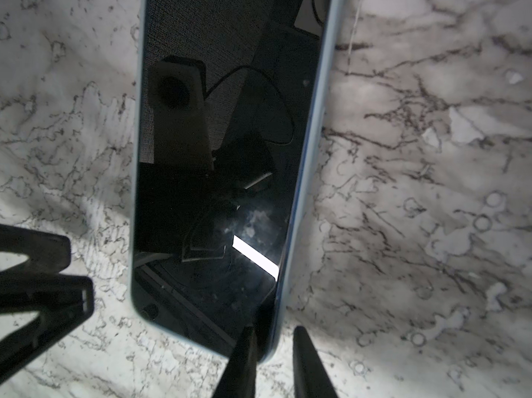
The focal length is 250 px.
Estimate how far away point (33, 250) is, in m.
0.110
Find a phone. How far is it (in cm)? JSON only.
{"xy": [237, 48], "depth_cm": 9.2}
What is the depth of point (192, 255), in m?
0.112
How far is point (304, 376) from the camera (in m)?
0.069
